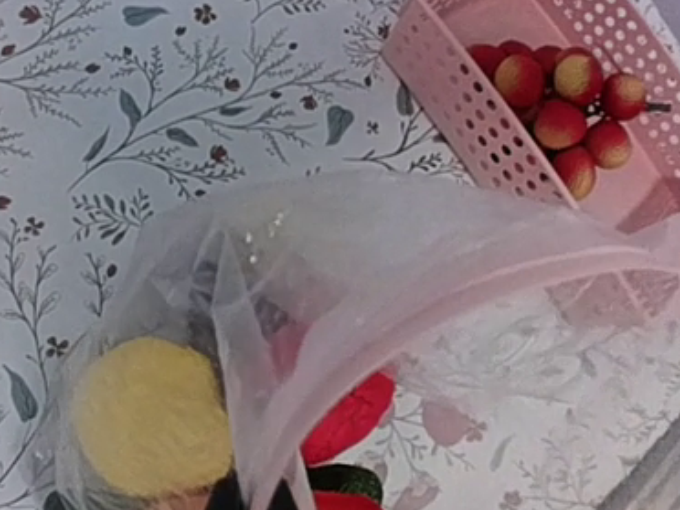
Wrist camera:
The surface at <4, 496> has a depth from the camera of 30.6 centimetres.
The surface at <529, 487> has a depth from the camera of 42.3 centimetres.
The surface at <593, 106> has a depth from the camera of 46.8 centimetres.
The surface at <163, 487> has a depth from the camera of 23.8 centimetres.
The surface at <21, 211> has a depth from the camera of 34.5 centimetres.
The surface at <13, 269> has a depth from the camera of 33.6 centimetres.
